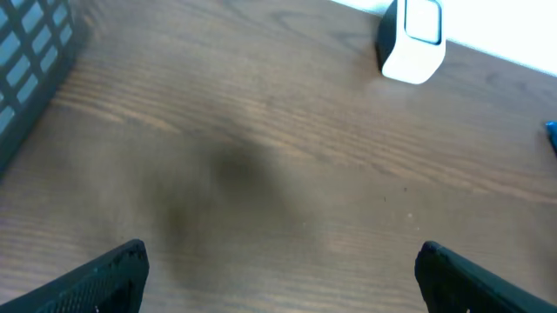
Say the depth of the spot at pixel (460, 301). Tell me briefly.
Somewhere near 74 mm.
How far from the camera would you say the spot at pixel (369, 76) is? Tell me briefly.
I'd estimate 460 mm.
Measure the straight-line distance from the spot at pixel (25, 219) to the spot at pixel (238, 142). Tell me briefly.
Roughly 207 mm in a straight line.
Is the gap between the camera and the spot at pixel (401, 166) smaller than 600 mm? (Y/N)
Y
